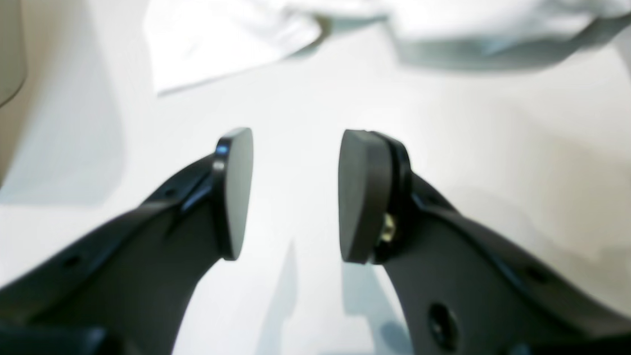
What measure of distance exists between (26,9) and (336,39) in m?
0.38

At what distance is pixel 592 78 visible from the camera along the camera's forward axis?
0.17m

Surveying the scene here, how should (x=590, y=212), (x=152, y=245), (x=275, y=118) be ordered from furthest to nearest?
(x=275, y=118), (x=590, y=212), (x=152, y=245)

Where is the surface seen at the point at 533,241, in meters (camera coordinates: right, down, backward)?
(0.118, 0.035, -0.167)

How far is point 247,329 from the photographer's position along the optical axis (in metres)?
0.20

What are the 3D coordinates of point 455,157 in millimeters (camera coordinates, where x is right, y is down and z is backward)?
(85, -12, -188)

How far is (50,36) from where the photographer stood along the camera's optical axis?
1.052 feet

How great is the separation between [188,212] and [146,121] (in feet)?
0.74

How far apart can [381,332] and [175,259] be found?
5.71 inches

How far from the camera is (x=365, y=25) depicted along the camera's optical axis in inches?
8.75

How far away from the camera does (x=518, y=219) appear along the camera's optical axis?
0.17m

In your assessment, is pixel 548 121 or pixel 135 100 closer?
pixel 548 121

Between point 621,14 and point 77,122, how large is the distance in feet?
1.39

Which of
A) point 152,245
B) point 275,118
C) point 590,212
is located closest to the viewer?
point 152,245

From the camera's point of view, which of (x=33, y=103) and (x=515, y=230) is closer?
(x=515, y=230)

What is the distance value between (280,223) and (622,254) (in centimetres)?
18.8

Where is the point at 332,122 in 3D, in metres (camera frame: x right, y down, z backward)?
(0.012, -0.038, -0.214)

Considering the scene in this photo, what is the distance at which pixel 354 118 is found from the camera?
21.0cm

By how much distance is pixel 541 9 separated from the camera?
18.1 cm

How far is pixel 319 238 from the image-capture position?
0.20 metres

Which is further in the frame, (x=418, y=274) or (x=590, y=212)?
(x=590, y=212)

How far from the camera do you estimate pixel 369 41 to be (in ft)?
0.72

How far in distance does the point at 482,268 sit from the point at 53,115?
1.274 feet
